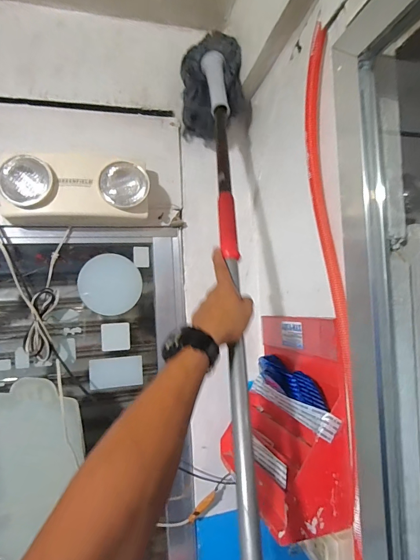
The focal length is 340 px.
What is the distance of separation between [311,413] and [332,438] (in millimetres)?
48

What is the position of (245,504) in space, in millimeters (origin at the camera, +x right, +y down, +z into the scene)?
(40, 254, 374)

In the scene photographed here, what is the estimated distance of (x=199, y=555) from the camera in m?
0.801

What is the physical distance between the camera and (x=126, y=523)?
26.0 cm

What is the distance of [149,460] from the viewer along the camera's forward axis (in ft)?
0.962

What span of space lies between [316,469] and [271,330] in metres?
0.313

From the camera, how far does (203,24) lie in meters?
0.877

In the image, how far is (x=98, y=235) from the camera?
0.799 metres

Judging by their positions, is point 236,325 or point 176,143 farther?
point 176,143

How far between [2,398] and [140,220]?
496mm

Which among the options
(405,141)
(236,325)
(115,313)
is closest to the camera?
(236,325)

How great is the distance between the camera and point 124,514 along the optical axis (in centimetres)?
26.1

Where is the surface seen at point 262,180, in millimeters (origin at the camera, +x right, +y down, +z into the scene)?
(125, -238, 835)

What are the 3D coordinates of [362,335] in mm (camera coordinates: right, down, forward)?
(193, 71, 434)

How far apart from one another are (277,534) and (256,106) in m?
0.871

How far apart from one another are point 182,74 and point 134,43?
138 millimetres

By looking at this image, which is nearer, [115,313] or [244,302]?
[244,302]

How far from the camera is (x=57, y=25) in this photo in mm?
802

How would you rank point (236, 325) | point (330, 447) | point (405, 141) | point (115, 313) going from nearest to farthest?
point (236, 325), point (330, 447), point (115, 313), point (405, 141)

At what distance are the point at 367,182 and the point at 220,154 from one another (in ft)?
1.083

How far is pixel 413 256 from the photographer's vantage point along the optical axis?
1.652 ft

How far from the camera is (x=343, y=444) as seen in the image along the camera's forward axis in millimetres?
543

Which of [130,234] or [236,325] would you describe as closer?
[236,325]
